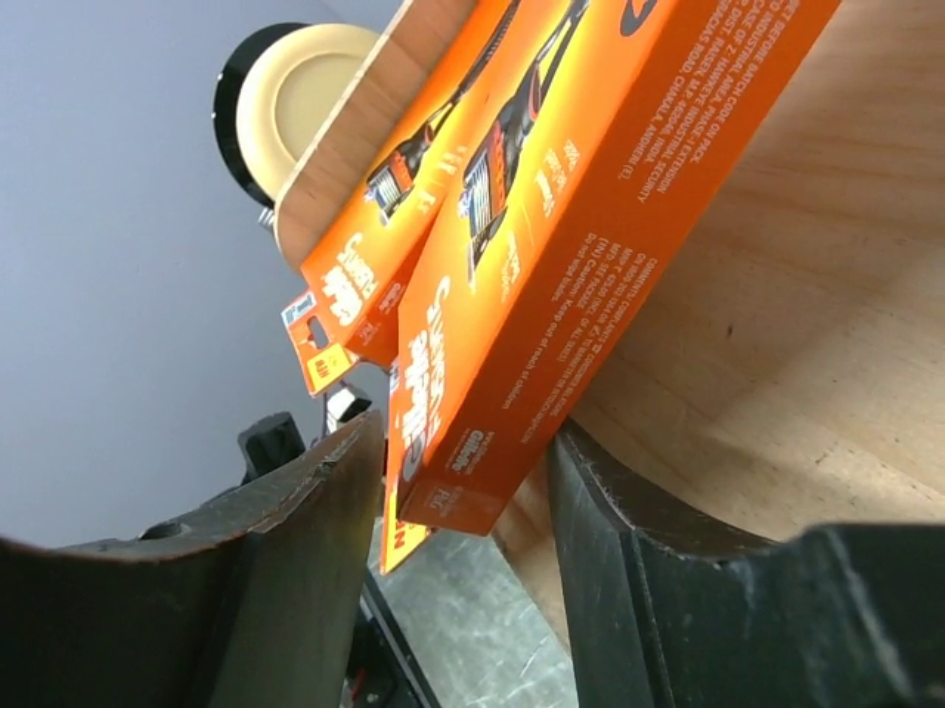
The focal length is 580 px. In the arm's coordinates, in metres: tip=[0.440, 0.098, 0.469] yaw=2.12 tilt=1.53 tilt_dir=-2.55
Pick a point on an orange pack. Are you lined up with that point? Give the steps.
Orange pack: at (625, 109)
Going straight down, the gripper lands at: (463, 422)
Error right in the image: about 0.075 m
Error up in the image: about 0.013 m
Image right, in the arm's axes = (cos(yaw), sin(yaw)) = (cos(2.12), sin(2.12)) = (-0.522, 0.853)
Image up, in the arm's axes = (-sin(yaw), cos(yaw)) = (-0.853, -0.522)
Move = error right * image right + error up * image up = 0.075 * (-0.522, 0.853) + 0.013 * (-0.853, -0.522) = (-0.050, 0.057) m
Target = tip + move = (0.440, 0.098) + (-0.050, 0.057) = (0.390, 0.155) m
Distance to move = sqrt((-0.050)^2 + 0.057^2) = 0.076 m
Lined up (within 0.02 m)? 0.076 >= 0.02, so no
